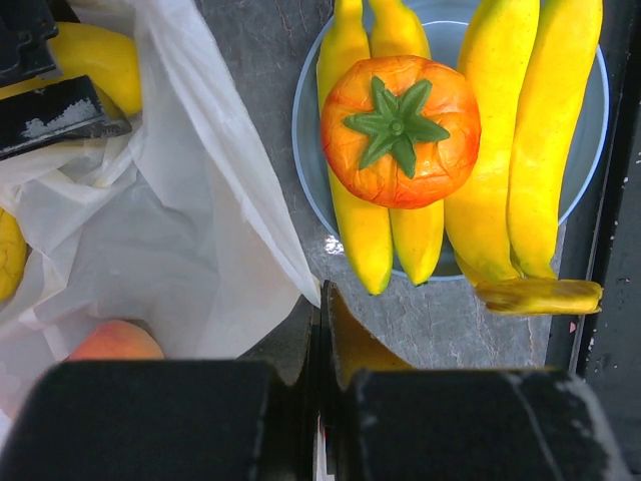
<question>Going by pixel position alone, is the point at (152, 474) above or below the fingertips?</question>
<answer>below</answer>
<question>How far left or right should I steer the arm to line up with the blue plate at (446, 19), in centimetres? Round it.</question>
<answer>right 8 centimetres</answer>
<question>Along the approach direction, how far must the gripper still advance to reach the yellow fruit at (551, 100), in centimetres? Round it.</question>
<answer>11 centimetres</answer>
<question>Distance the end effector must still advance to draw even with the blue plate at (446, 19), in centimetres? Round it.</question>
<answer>19 centimetres</answer>
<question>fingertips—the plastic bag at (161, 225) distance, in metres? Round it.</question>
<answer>0.18 metres</answer>
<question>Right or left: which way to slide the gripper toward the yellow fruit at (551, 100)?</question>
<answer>right</answer>
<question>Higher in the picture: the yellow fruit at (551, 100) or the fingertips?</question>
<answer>the yellow fruit at (551, 100)</answer>
